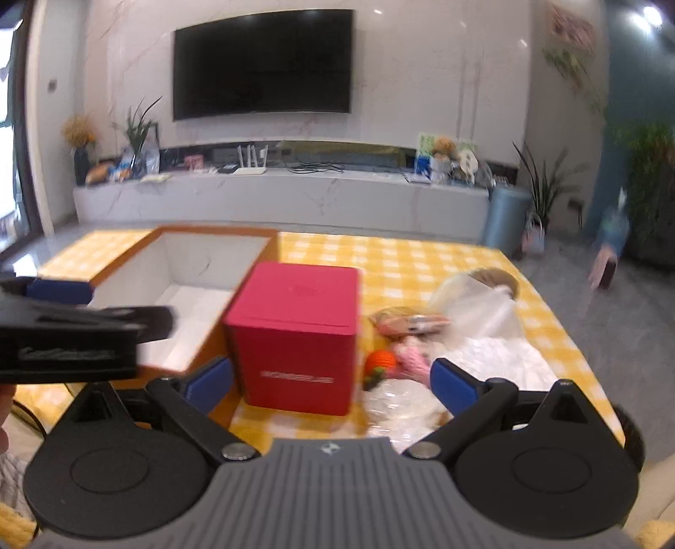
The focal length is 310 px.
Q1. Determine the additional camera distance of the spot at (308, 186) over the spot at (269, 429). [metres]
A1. 1.48 m.

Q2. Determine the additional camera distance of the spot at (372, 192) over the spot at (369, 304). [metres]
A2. 1.28 m.

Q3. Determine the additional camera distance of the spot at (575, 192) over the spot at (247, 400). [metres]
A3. 1.46 m.

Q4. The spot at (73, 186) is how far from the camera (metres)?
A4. 1.89 m.

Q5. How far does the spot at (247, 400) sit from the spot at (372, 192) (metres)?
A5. 1.62 m.

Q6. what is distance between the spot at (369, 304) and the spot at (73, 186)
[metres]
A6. 2.79 m.

